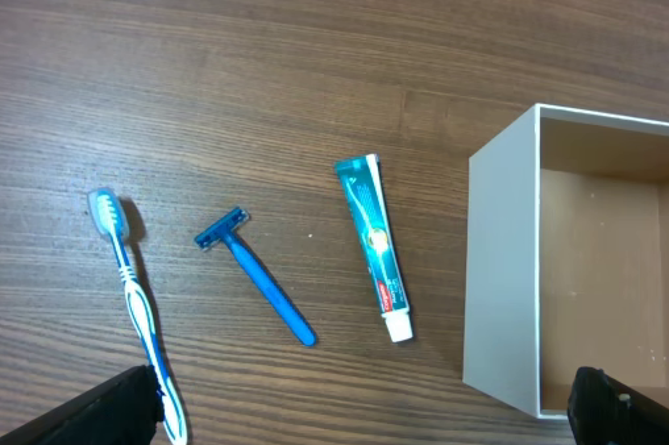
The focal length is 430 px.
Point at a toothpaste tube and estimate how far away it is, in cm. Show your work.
Pixel: (358, 174)
Edges: (355, 158), (393, 341)
Span in the image = sqrt((393 - 355)**2 + (341 - 158)**2) = 187 px
Actual span ~ 14.3 cm
Depth = focal length * actual span / span in the image = 430 * 14.3 / 187 = 32.9 cm
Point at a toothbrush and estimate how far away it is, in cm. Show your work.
Pixel: (104, 203)
Edges: (98, 189), (186, 442)
Span in the image = sqrt((186 - 98)**2 + (442 - 189)**2) = 268 px
Actual span ~ 18.3 cm
Depth = focal length * actual span / span in the image = 430 * 18.3 / 268 = 29.4 cm
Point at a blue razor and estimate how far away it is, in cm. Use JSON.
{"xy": [217, 233], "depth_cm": 30.8}
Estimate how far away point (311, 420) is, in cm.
30.9
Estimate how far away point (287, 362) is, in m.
0.31
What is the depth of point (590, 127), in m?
0.28
